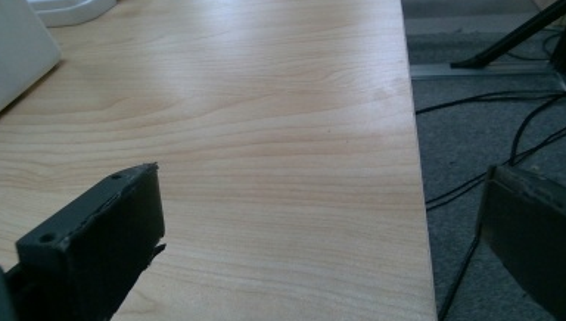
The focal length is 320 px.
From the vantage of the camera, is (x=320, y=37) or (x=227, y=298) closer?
(x=227, y=298)

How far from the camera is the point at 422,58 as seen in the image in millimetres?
1270

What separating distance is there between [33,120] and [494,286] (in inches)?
32.89

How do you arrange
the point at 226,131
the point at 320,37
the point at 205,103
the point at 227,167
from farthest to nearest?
1. the point at 320,37
2. the point at 205,103
3. the point at 226,131
4. the point at 227,167

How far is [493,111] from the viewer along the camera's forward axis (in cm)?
102.2

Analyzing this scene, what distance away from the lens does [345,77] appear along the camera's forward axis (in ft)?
0.677

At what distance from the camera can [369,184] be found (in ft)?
0.479

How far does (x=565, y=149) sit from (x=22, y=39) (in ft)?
3.877

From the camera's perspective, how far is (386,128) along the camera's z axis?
0.168 m

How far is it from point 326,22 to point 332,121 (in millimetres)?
126

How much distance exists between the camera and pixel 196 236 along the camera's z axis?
14.3cm

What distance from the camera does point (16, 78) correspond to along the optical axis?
0.850 ft

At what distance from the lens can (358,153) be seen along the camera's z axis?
160 millimetres

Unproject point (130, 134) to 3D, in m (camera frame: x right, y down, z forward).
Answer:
(-0.096, -0.016, 0.204)

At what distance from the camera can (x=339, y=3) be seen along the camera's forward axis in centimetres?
28.8

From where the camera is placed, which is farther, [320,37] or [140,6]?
[140,6]

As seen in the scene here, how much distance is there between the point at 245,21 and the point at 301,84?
0.411 feet

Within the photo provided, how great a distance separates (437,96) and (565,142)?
1.278 ft

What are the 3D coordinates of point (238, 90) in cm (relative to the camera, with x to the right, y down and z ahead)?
(-3.0, -4.8, 21.8)

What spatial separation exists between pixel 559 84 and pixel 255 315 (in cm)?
136.2

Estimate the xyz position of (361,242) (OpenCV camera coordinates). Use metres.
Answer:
(0.032, 0.033, 0.127)

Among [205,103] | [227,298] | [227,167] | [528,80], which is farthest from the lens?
[528,80]

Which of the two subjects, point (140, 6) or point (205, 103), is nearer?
point (205, 103)
